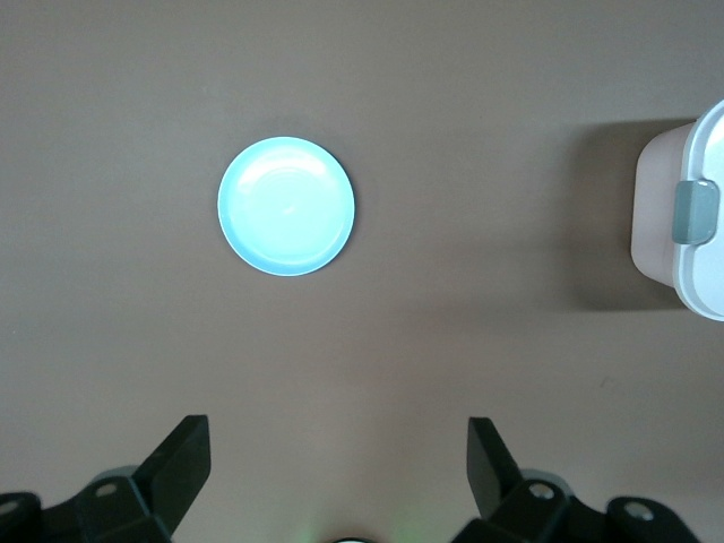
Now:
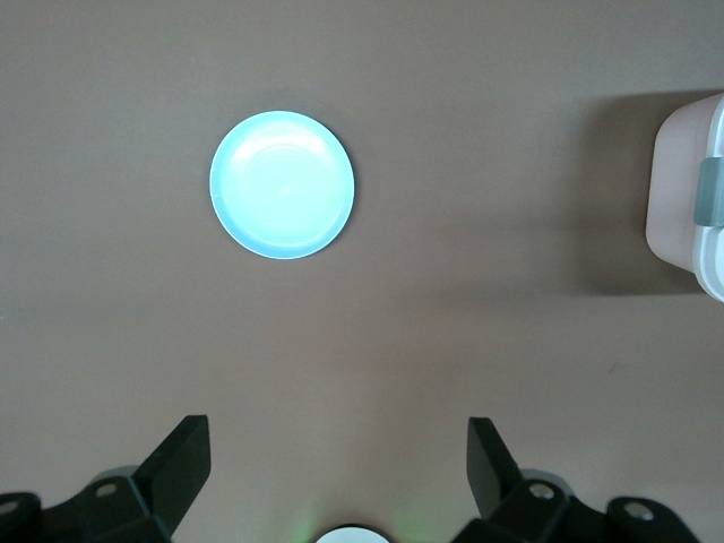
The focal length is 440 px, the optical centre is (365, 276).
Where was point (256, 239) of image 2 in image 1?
[260, 257]
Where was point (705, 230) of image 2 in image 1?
[682, 247]
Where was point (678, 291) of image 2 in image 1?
[664, 307]
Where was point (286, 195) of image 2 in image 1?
[290, 215]
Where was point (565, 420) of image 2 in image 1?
[558, 433]
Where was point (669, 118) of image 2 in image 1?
[648, 144]
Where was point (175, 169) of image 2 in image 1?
[185, 190]
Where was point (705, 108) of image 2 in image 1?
[679, 135]
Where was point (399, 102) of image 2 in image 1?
[397, 129]
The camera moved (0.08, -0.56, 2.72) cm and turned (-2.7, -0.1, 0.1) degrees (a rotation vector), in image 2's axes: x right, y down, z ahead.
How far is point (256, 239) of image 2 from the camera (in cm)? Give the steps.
Same point in image 1: (260, 257)
Lens distortion: small
Without the rotation = (260, 257) rotated by (2.7, 0.1, -0.1) degrees = (260, 236)
Shift in x = 260 - 256 = 4 px, too small to triangulate
Depth by eye ≈ 58.3 cm
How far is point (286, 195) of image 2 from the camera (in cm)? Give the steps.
Same point in image 1: (290, 215)
Lens distortion: small
Without the rotation = (290, 215) rotated by (2.7, 0.1, -0.1) degrees = (290, 194)
Shift in x = 290 - 286 = 4 px, too small to triangulate
Depth by eye ≈ 57.0 cm
